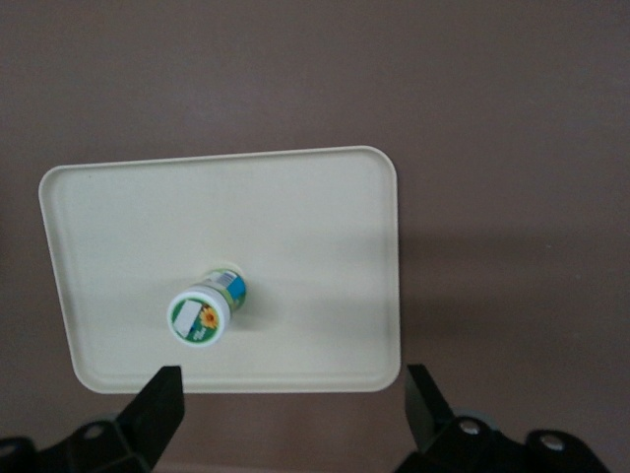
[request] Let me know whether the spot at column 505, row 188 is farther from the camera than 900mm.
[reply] no
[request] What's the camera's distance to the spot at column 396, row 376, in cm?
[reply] about 42.4cm
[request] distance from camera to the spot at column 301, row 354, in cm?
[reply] about 43.1cm
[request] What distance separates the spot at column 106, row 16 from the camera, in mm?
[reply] about 377mm
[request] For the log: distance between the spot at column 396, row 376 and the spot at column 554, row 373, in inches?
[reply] about 6.9in
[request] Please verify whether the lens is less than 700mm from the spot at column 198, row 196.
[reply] yes
